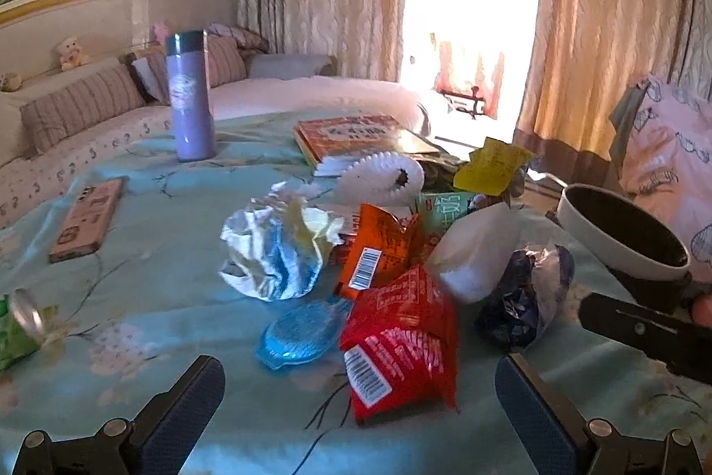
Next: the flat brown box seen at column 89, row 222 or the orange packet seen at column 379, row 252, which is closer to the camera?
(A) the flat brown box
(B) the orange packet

(B)

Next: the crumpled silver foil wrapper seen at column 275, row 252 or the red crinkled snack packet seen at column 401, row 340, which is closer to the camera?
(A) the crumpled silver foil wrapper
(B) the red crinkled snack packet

(B)

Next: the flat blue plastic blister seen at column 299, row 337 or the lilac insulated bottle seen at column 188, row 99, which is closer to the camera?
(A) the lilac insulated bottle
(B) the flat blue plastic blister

(B)

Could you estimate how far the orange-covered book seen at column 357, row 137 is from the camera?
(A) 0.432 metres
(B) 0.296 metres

(A)

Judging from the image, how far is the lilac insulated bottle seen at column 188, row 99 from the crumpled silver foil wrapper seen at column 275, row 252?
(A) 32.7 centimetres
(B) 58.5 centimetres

(A)

